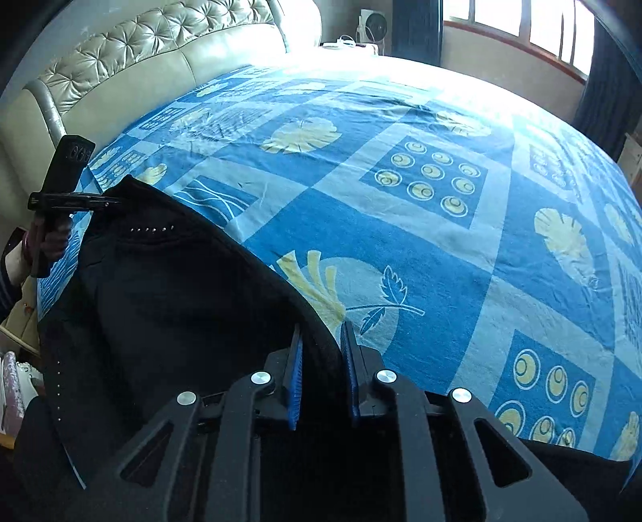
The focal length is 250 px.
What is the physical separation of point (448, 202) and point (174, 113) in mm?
892

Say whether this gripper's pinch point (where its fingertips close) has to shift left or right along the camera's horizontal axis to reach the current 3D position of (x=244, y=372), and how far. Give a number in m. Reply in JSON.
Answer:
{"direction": "left", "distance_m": 0.062}

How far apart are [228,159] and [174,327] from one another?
0.28 metres

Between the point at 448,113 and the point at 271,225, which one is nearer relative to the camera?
the point at 271,225

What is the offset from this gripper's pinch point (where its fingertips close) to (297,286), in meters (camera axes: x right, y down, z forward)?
(-0.024, -0.021, 0.082)

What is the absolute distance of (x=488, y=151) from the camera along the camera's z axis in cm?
32.9

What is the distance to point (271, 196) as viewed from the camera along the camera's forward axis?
282mm

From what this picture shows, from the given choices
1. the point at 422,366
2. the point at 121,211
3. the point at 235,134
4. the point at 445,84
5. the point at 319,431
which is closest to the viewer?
the point at 319,431

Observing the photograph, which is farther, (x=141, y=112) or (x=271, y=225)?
(x=141, y=112)

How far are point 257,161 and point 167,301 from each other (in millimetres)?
240

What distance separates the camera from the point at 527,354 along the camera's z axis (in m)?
0.15

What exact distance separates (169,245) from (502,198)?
0.42m

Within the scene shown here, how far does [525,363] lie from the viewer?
0.15 metres

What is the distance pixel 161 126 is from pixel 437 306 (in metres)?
0.88

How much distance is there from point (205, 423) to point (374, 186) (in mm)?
285

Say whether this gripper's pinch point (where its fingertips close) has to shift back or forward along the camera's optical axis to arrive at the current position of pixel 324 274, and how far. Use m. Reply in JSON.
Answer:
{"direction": "forward", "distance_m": 0.088}

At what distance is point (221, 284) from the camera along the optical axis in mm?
203

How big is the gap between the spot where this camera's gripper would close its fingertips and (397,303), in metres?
0.09

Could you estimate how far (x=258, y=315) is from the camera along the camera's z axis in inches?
7.29

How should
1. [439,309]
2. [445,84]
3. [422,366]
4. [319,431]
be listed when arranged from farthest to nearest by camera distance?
[445,84]
[439,309]
[422,366]
[319,431]

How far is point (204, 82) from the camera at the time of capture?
2.593 feet

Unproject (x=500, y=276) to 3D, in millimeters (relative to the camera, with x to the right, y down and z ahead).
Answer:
(175, 7, 199)

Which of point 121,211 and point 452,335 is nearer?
point 452,335

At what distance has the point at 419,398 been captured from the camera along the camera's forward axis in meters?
0.06

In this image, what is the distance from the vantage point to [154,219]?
0.24m

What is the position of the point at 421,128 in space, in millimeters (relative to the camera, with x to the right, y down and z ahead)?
(177, -255, 369)

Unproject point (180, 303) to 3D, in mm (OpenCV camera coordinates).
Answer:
(-134, 32, 200)
